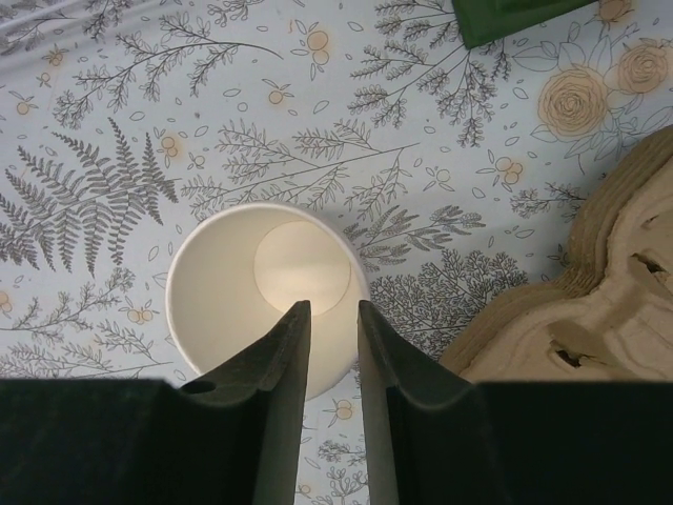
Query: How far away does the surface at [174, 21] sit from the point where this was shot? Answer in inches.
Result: The camera is 10.2 in from the surface at [174, 21].
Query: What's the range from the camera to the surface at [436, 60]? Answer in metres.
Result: About 0.247 m from the camera.
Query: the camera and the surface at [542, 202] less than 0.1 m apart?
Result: No.
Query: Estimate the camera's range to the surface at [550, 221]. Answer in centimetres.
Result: That's 25.5 cm.
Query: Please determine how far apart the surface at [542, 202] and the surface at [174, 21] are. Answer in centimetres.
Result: I get 25.8 cm.
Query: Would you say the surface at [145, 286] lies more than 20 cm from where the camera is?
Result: Yes.
